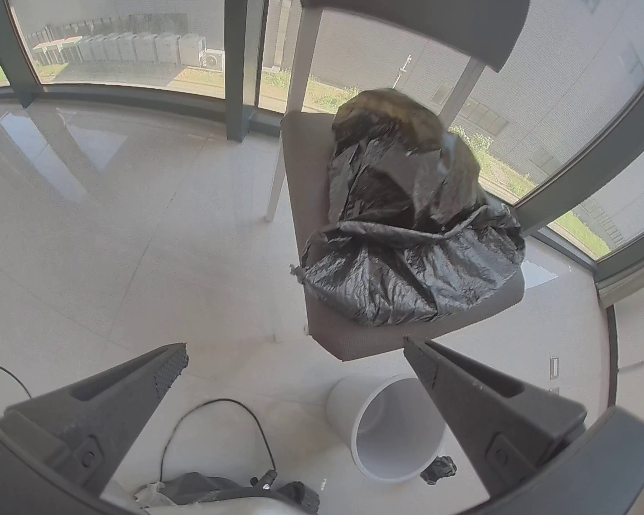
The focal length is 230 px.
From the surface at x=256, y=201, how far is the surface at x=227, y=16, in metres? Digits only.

0.564

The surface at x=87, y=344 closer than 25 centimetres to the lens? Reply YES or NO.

NO

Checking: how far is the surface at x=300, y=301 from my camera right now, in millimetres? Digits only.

672

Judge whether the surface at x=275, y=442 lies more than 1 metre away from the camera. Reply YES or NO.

NO

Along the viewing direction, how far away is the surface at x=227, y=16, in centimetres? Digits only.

37.0

